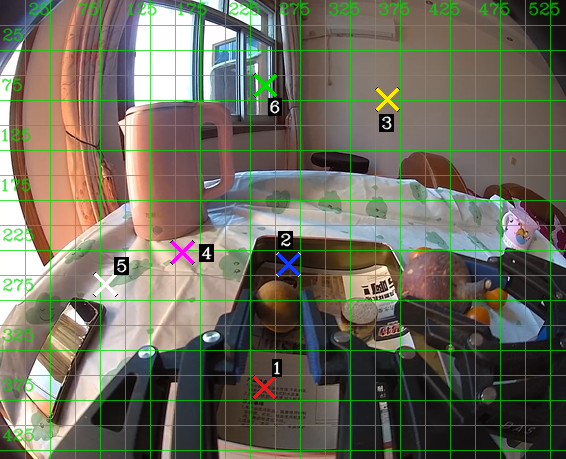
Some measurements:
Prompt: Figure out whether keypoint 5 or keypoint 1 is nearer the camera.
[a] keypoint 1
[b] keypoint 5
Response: [a]

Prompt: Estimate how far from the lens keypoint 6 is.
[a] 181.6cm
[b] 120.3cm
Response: [a]

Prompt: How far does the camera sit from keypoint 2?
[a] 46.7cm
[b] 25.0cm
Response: [b]

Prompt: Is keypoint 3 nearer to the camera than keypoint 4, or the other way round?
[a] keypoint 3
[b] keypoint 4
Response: [b]

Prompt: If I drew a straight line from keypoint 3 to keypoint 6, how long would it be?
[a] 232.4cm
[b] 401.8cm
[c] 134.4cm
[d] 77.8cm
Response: [c]

